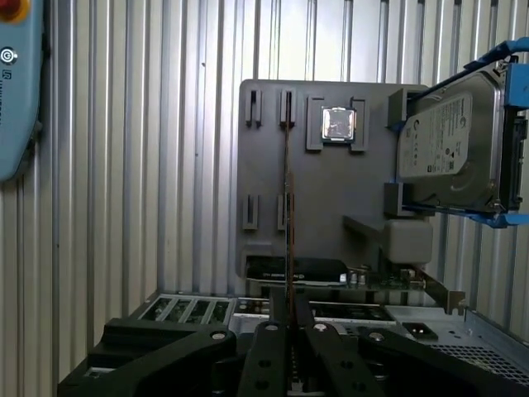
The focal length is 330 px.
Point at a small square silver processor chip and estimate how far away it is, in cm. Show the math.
Position in the image: (339, 120)
Endpoints: (338, 107), (338, 142)
Size in the image = 142 - 107 = 35 px
Real size ≈ 3.6 cm
Distance from the camera = focal length × real size / size in the image = 330 × 3.6 / 35 = 33.9 cm
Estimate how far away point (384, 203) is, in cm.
35.0
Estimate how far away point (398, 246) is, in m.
0.218
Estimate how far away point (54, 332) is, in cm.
36.8
